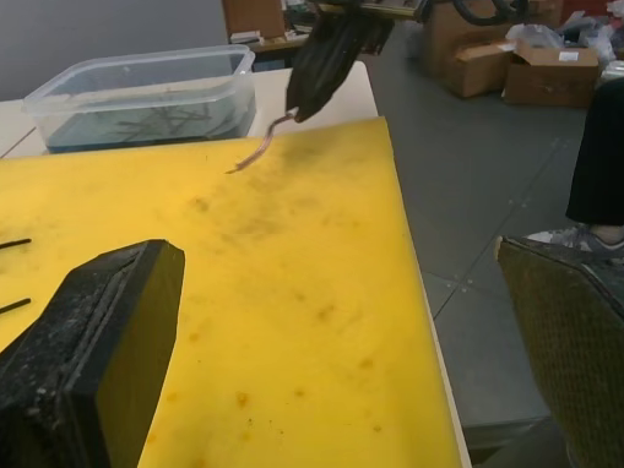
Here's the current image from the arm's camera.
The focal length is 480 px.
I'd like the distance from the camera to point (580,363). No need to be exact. Roughly 7 centimeters from the viewpoint.
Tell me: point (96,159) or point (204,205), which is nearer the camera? That's point (204,205).
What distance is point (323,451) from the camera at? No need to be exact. Around 18 centimeters.
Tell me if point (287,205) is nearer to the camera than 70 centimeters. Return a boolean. True
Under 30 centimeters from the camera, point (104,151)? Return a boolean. False
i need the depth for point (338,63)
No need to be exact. About 30 centimeters from the camera.
